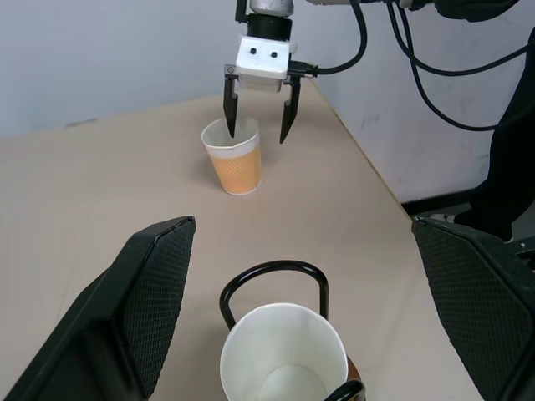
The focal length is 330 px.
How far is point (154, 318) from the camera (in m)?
0.071
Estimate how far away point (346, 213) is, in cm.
39.3
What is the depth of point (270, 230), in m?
0.387
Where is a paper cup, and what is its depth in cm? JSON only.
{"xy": [235, 156], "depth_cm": 39.9}
